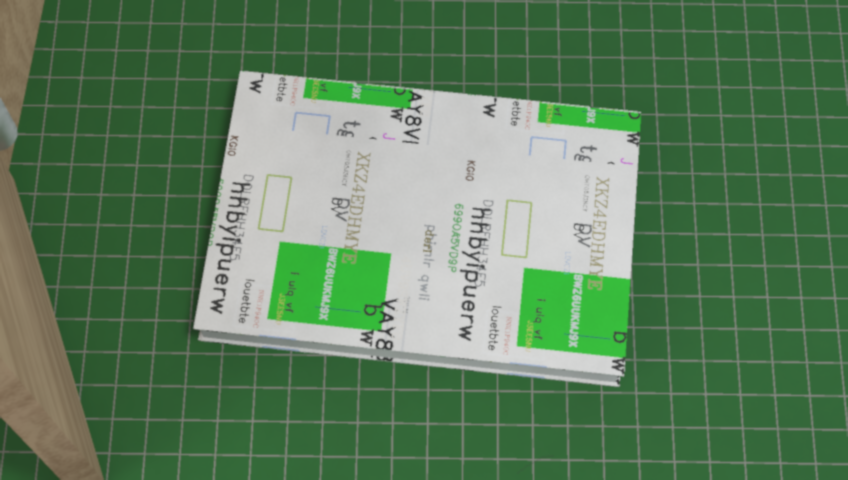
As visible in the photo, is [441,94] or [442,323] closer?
[442,323]

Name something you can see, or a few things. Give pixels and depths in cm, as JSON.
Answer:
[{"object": "book", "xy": [424, 229], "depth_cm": 67.8}]

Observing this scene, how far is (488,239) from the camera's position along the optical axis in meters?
0.68

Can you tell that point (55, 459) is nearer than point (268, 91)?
Yes

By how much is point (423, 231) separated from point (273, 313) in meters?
0.08

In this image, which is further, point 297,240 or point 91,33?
point 91,33

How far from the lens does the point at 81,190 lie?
70.3 cm

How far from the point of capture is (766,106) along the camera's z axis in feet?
2.37

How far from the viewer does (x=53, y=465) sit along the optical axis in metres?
0.60

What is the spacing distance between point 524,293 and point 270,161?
133 mm

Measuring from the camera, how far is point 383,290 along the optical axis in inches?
26.26

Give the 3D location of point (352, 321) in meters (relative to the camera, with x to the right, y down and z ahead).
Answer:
(-0.032, 0.036, 0.661)

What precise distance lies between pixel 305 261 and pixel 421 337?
64mm

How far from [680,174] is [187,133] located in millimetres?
236

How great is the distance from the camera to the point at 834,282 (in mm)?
688

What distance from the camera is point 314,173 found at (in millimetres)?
689

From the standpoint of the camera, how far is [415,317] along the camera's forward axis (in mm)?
662

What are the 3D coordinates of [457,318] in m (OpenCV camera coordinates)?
(0.015, 0.035, 0.662)
